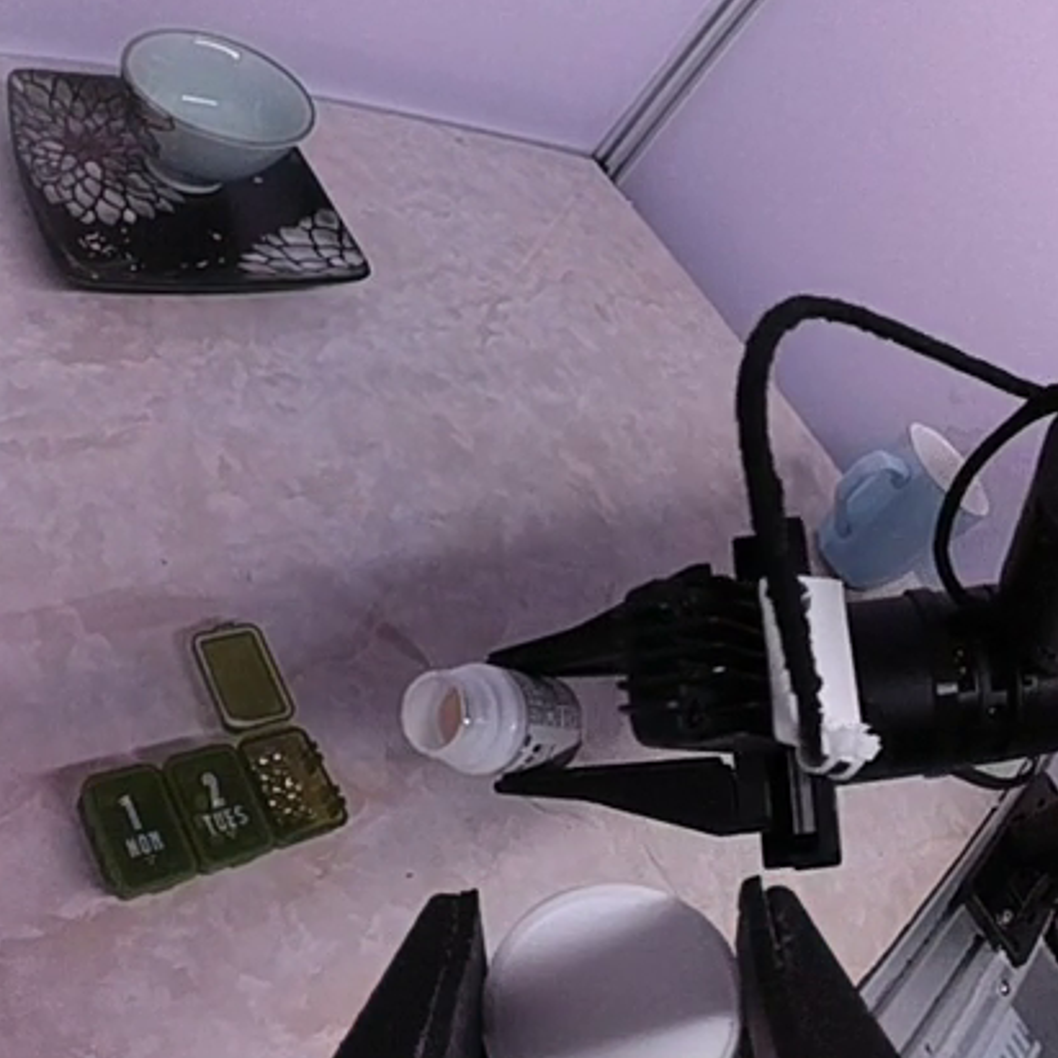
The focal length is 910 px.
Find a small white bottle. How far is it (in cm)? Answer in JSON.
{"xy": [477, 716], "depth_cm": 24.5}
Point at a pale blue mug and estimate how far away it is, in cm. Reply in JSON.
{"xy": [889, 492], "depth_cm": 59.2}
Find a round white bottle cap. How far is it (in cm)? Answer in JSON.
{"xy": [613, 979], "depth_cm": 8.3}
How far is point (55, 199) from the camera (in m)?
0.398
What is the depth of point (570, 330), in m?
0.644
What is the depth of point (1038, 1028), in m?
0.445
